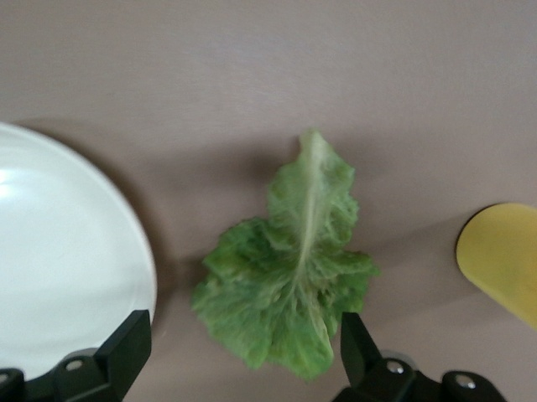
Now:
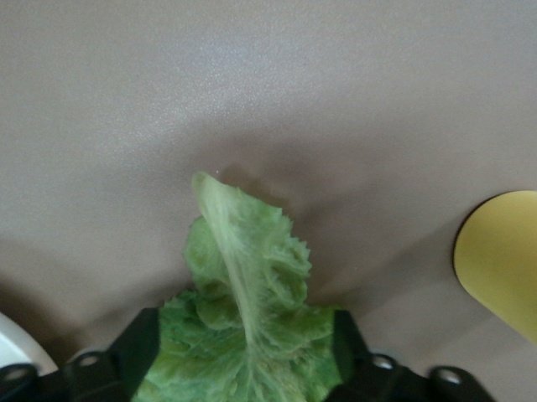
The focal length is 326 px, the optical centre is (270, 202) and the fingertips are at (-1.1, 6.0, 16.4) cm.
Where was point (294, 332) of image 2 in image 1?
[334, 263]
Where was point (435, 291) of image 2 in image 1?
[436, 264]
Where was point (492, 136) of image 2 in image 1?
[508, 159]
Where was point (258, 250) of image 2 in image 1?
[329, 195]
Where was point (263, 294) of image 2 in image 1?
[321, 229]
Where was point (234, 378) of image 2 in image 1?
[280, 289]
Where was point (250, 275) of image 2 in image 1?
[320, 211]
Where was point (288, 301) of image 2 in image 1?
[336, 240]
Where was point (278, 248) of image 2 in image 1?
[340, 199]
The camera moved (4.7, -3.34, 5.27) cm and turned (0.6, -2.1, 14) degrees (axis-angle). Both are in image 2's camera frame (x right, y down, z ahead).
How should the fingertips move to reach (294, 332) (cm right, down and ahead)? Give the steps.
Same point in image 1: (334, 263)
Lens distortion: small
With the camera's turn undone = (334, 263) rotated by (-0.6, 2.1, -14) degrees = (360, 248)
Shift in y = 248 - 332 = -84 px
Pixels from centre = 248 - 202 = 46 px
Depth = (focal length * move down - pixels from centre * move ahead) / shift = (326 * (-3.34) - 46 * 5.27) / (-84) = (-1088.84 - 242.42) / (-84) = -1331.26 / (-84) = 15.8 cm
Right of the camera = (x - centre x) * depth / focal length = (294 - 270) * 15.8 / 326 = 1.2 cm
Down from the camera = (y - centre y) * depth / focal length = (332 - 202) * 15.8 / 326 = 6.3 cm
Offset = (right, down, depth) - fingertips = (1.2, 6.3, 15.8) - (-1.1, 6.0, 16.4) = (2.3, 0.3, -0.6) cm
Would the fingertips close on that exact spot? maybe
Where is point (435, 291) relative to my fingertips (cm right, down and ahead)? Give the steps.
Same point in image 1: (436, 264)
Lens distortion: small
With the camera's turn undone = (436, 264) rotated by (-0.6, 2.1, -14) degrees = (462, 224)
Shift in y = 224 - 291 = -67 px
Pixels from centre = 224 - 202 = 22 px
Depth = (focal length * move down - pixels from centre * move ahead) / shift = (326 * (-3.34) - 22 * 5.27) / (-67) = (-1088.84 - 115.94) / (-67) = -1204.78 / (-67) = 18.0 cm
Right of the camera = (x - centre x) * depth / focal length = (435 - 270) * 18.0 / 326 = 9.1 cm
Down from the camera = (y - centre y) * depth / focal length = (291 - 202) * 18.0 / 326 = 4.9 cm
Offset = (right, down, depth) - fingertips = (9.1, 4.9, 18.0) - (-1.1, 6.0, 16.4) = (10.2, -1.1, 1.6) cm
Would the fingertips close on that exact spot? no
